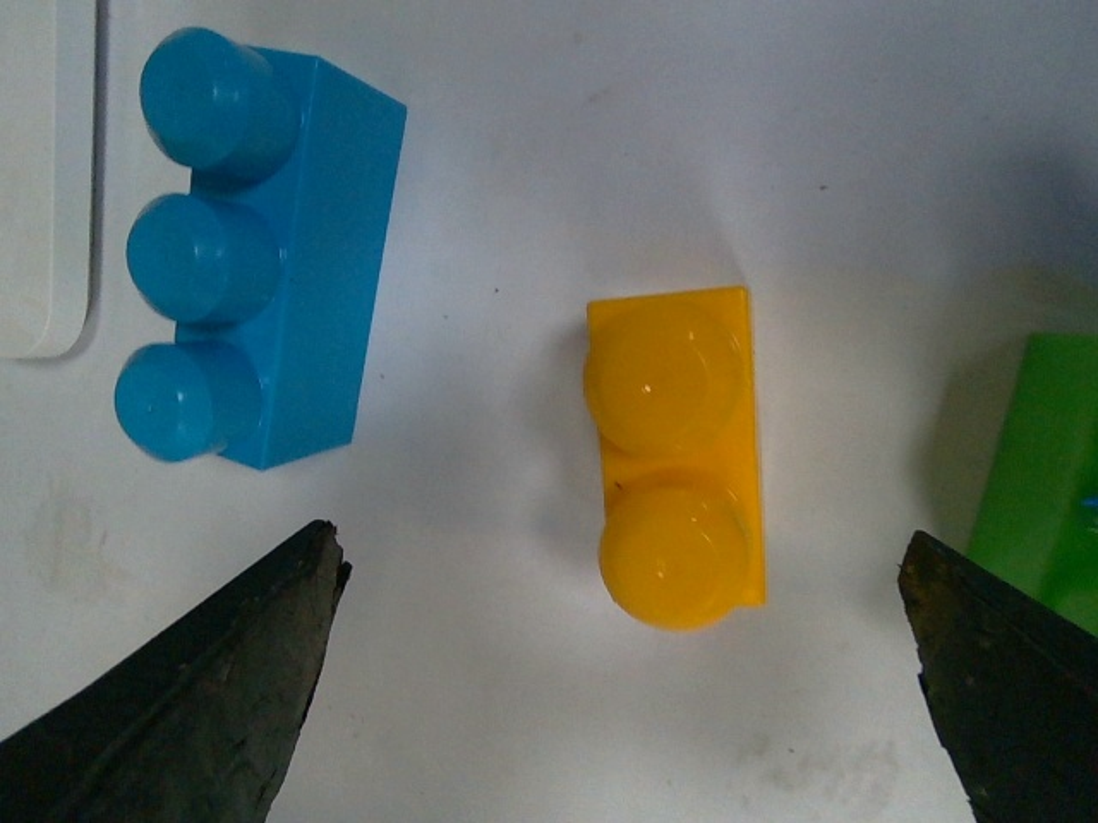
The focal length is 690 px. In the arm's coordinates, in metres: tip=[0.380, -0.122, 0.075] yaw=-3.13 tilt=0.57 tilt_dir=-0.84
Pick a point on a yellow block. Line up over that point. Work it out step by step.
Yellow block: pixel (669, 372)
Going straight down, the gripper lands at: (648, 518)
Offset right in the picture ≈ 0.003 m
Offset up in the picture ≈ 0.026 m
Picture right, in the arm's axes = (cos(yaw), sin(yaw)) = (cos(-3.13), sin(-3.13)) = (-1.000, -0.012)
Picture up, in the arm's axes = (-sin(yaw), cos(yaw)) = (0.012, -1.000)
Move = offset right · picture right + offset up · picture up = 0.003 · (-1.000, -0.012) + 0.026 · (0.012, -1.000) = (-0.003, -0.026) m
New position = tip + move = (0.380, -0.122) + (-0.003, -0.026) = (0.377, -0.148) m
Distance to move = √((-0.003)² + (-0.026)²) = 0.026 m
Lined up already (within 0.02 m)? 0.026 ≥ 0.02, so no
